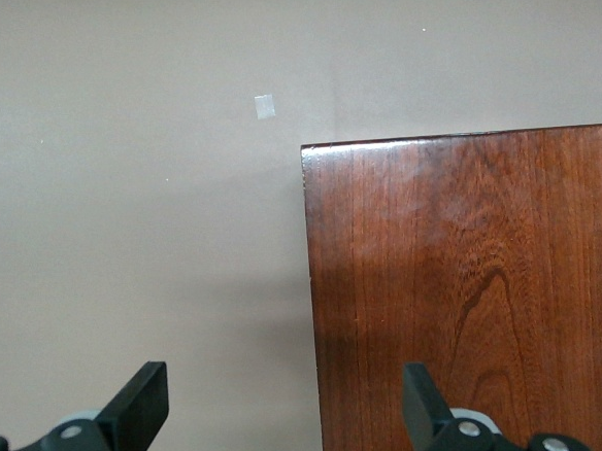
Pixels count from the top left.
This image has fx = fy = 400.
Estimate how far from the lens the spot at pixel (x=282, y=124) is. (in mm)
Roughly 535 millimetres
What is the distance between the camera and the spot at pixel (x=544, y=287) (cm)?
Roughly 33 centimetres
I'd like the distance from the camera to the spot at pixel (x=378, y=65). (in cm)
Roughly 52 centimetres
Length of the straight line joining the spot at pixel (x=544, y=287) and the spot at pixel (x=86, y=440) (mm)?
Roughly 345 millimetres
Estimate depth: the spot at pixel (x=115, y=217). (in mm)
Roughly 561 millimetres
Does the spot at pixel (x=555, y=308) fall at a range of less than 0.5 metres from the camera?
Yes
